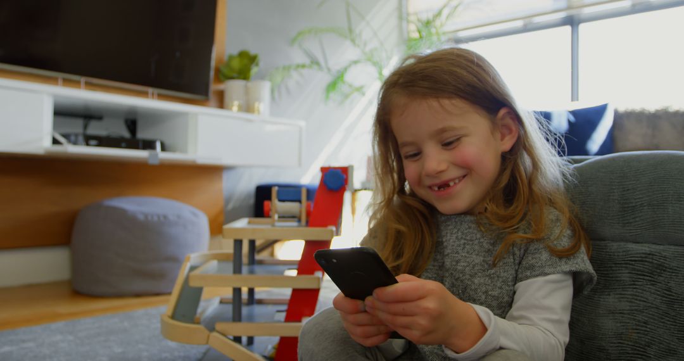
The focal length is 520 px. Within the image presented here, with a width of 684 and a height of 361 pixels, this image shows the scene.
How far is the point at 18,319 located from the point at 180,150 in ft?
3.13

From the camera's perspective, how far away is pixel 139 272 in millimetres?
1929

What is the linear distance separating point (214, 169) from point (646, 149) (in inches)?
83.1

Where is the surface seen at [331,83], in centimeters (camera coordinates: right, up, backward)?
(-6, 59, -319)

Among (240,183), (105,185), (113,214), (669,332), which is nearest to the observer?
(669,332)

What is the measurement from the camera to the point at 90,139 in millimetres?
2076

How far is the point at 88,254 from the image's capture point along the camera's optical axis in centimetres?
192

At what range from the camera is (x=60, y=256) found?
2199 mm

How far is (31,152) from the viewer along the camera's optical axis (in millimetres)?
1835

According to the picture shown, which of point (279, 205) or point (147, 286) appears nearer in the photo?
point (279, 205)

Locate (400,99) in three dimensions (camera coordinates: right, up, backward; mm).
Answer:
(85, 118, -753)

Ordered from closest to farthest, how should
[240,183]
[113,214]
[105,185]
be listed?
[113,214]
[105,185]
[240,183]

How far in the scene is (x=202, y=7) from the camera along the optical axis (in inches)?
98.5

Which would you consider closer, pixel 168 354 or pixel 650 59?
pixel 168 354

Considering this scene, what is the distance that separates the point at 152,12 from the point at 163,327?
1.64 m

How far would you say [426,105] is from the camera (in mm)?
722

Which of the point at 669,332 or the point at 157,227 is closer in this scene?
the point at 669,332

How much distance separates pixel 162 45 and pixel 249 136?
566mm

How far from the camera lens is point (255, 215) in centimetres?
280

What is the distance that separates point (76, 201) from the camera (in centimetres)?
222

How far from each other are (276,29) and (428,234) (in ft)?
8.20

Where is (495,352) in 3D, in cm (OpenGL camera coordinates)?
(17, -19, -56)

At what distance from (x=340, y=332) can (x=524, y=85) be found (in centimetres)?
309
